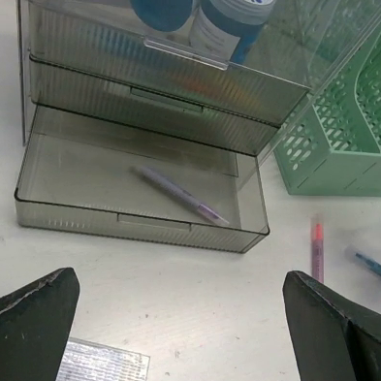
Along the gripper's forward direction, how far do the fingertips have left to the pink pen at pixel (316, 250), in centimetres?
20.0 centimetres

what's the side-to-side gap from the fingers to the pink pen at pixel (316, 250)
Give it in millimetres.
156 millimetres to the right

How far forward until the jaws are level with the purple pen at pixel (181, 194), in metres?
0.231 metres

